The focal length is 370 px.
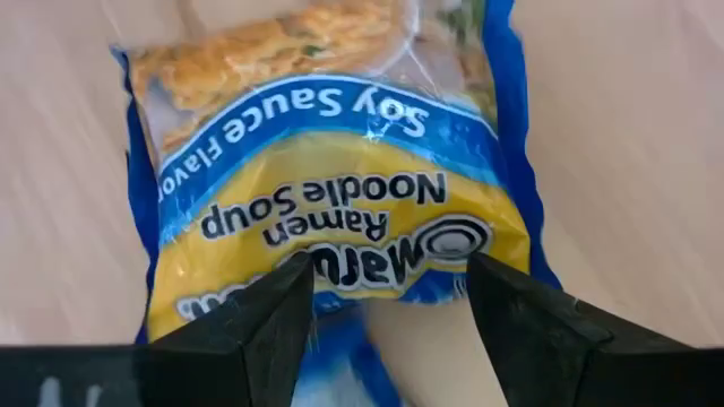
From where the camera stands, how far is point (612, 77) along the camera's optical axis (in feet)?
0.46

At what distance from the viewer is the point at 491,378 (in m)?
0.13

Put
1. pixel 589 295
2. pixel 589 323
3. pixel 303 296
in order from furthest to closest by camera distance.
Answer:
pixel 589 295 > pixel 303 296 > pixel 589 323

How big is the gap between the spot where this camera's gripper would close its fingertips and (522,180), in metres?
0.06

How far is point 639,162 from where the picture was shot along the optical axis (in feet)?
0.46

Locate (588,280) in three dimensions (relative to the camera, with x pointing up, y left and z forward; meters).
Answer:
(-0.028, -0.084, 0.136)

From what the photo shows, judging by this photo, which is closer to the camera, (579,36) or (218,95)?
(218,95)

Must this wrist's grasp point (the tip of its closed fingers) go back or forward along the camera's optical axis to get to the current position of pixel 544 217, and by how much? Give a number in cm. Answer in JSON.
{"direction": "forward", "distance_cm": 2.8}

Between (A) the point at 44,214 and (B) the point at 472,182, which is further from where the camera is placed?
(A) the point at 44,214

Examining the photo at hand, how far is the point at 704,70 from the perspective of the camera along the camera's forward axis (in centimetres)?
14.1

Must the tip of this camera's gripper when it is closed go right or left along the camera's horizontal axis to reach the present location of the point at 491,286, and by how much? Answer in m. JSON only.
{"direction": "right", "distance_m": 0.022}

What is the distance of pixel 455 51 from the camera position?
0.10 m

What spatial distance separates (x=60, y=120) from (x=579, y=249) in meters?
0.21

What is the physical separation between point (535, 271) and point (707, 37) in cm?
11.4

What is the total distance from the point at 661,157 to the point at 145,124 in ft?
0.59

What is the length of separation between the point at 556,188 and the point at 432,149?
70 mm

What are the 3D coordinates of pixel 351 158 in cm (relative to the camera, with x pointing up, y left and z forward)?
(1.2, 0.4, 9.4)

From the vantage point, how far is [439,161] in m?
0.10

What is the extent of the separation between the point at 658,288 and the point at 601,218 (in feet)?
0.11

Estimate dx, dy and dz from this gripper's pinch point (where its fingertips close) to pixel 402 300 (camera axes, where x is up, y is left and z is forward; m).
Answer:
(-0.009, -0.001, 0.000)

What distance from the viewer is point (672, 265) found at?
0.14 metres

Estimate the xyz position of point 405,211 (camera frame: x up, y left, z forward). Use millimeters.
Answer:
(-1, -11, 98)

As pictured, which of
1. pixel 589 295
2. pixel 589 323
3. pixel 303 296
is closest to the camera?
pixel 589 323

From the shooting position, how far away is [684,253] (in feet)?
0.45

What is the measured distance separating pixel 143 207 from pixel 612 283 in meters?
0.18

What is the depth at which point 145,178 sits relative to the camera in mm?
141

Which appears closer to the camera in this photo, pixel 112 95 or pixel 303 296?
pixel 303 296
